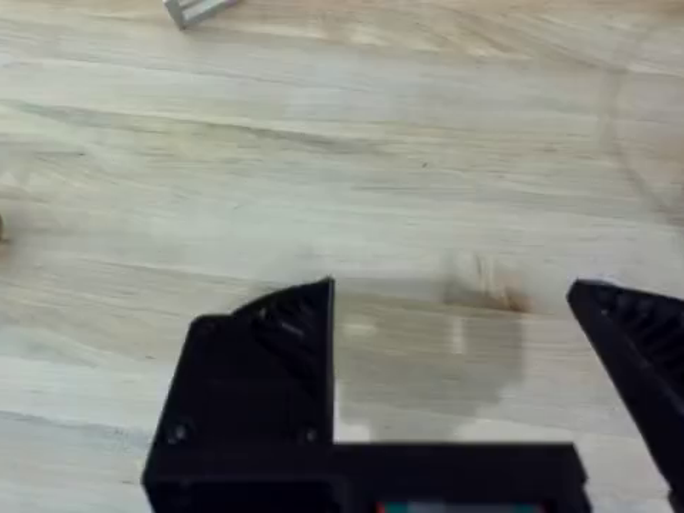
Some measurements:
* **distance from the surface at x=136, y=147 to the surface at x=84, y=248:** 10.2 cm
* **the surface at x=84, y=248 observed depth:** 45.9 cm
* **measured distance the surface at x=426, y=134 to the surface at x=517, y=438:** 27.1 cm
